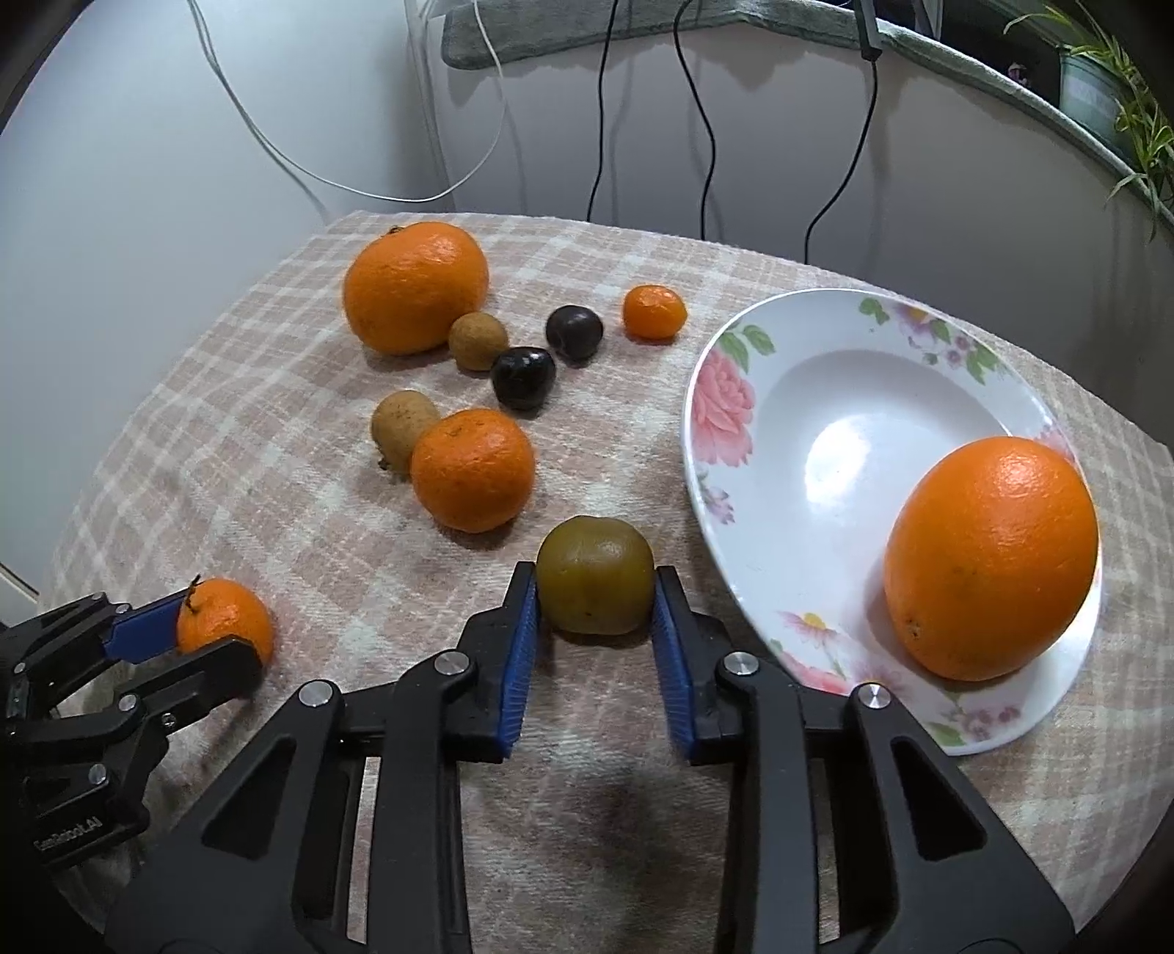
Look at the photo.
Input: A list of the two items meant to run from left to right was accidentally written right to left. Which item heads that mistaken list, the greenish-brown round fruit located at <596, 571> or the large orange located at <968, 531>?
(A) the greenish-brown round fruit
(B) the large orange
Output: B
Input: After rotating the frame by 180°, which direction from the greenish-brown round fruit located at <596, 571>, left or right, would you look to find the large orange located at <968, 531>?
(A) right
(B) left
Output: B
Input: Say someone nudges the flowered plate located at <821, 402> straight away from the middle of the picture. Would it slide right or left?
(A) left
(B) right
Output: B
